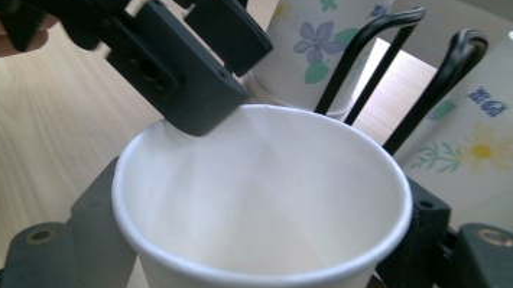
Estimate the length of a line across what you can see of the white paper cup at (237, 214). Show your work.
Actual size ~ 6.0 cm
Edges: (114, 214), (411, 214)
Size in pixels = 411 - 114 = 297 px
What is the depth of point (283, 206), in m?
0.102
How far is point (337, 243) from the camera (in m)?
0.088
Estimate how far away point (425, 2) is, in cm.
127.5
